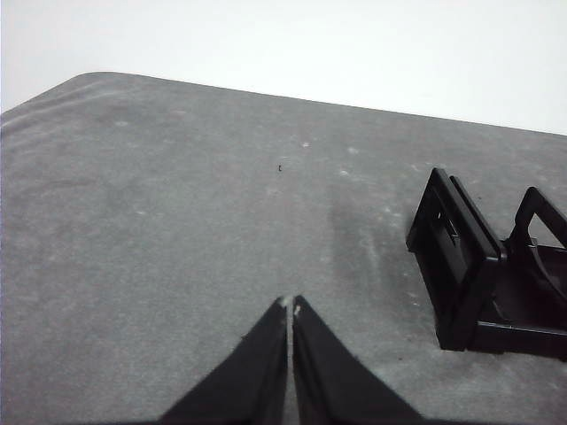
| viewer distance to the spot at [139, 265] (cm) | 30 |
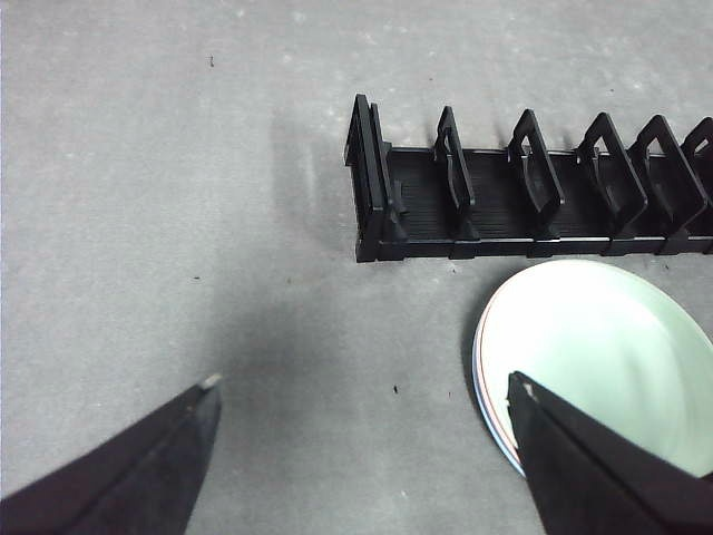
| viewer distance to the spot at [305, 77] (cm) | 53 |
